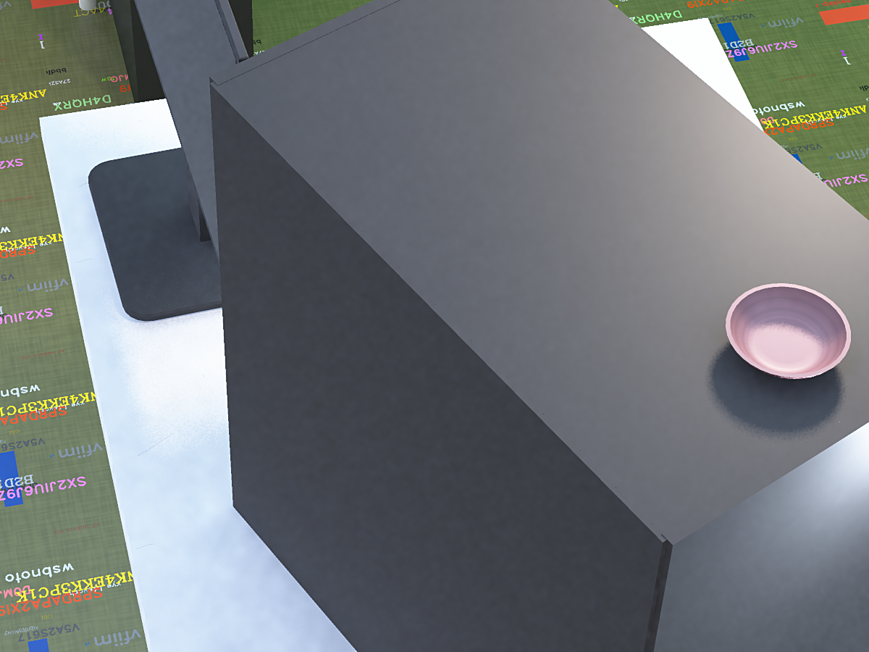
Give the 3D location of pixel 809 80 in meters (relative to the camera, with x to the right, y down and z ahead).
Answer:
(0.598, -0.391, 3.736)

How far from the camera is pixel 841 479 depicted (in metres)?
1.563

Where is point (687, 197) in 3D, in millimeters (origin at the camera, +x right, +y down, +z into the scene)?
(180, -91, 1663)

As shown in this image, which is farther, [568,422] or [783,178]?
[783,178]

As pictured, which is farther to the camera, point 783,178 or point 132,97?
point 132,97

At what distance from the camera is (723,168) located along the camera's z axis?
5.522 feet

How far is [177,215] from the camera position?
2.337m

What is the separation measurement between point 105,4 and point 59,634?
1220 millimetres

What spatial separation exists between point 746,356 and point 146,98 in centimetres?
214.7

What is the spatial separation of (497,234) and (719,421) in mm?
217

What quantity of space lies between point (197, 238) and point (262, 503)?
37.4 centimetres

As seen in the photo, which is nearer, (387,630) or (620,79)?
(620,79)

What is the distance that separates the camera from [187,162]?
2212 millimetres

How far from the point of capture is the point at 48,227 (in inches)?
136.70

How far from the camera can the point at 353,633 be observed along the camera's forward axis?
6.569ft

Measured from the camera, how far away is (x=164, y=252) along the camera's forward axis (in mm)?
2303

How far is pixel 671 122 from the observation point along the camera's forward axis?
1.713 m
